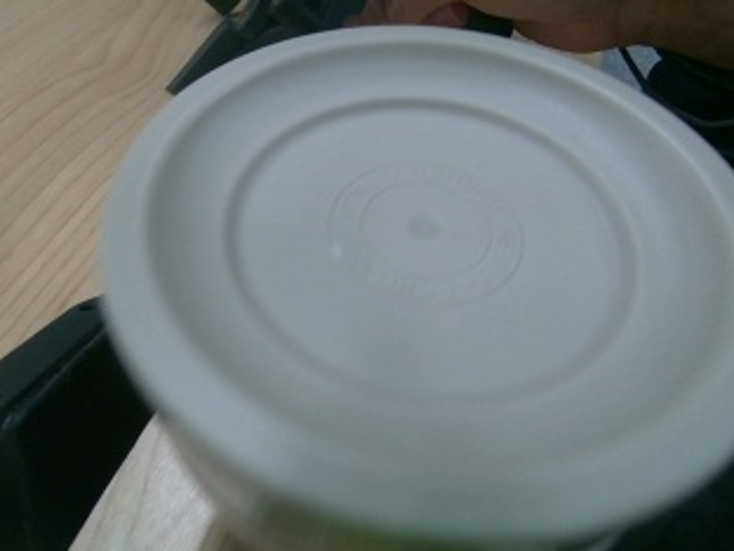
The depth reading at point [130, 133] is 0.202 metres.
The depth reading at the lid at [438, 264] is 0.062 metres.
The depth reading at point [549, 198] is 0.069 metres.
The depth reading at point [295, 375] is 0.051 metres.
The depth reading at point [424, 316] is 0.058 metres.
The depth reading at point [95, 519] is 0.116 metres.
